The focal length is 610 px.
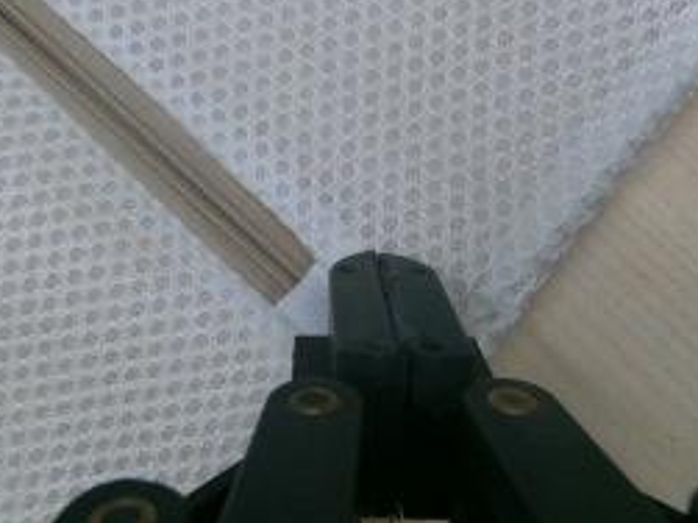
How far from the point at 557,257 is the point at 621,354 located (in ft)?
0.067

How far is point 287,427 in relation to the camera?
64mm

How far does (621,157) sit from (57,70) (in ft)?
0.380

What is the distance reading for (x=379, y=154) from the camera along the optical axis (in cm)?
11.6

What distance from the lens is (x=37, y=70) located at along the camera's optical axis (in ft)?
0.422

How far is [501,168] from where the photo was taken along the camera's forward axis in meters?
0.115

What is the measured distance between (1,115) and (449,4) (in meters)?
0.098

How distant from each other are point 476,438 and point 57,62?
11.7 centimetres

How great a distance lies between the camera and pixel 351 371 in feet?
0.239

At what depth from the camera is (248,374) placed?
0.115 m

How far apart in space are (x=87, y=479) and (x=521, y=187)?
10.1 cm

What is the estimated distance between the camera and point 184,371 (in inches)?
4.60

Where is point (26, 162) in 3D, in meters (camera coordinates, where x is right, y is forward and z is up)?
(-0.069, 0.127, 0.021)

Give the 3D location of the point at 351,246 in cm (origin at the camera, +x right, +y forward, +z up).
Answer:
(0.0, 11.6, 0.3)

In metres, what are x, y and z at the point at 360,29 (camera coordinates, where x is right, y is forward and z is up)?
(0.002, 0.120, 0.046)

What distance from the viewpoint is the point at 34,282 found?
0.405 feet

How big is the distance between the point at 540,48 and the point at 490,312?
0.051 metres

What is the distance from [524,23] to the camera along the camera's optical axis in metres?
0.116
